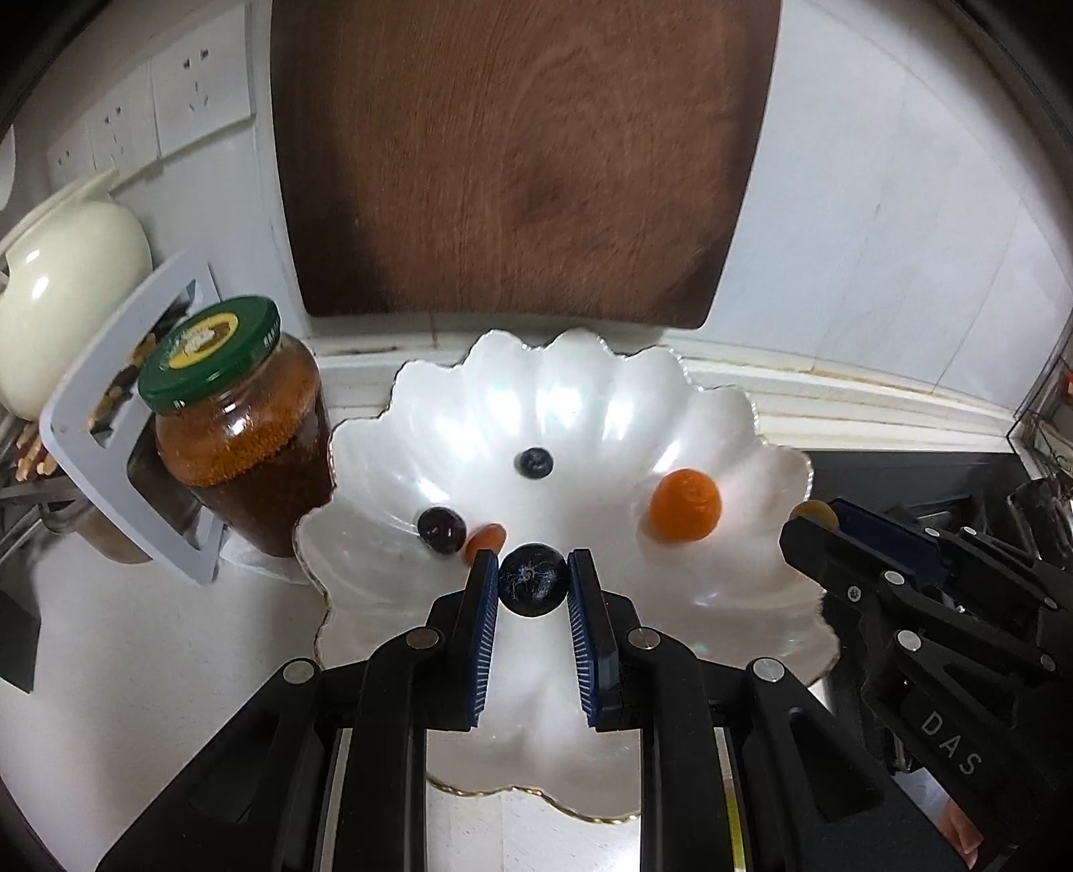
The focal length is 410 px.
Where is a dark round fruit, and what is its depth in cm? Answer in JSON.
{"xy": [534, 579], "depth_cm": 11.6}
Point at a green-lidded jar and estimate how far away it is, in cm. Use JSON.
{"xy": [235, 430], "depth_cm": 15.2}
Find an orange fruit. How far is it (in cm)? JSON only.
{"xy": [685, 505], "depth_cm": 23.1}
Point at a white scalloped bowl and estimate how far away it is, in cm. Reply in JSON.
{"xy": [732, 447], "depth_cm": 25.9}
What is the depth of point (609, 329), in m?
0.29
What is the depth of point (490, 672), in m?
0.19
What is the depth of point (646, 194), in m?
0.19
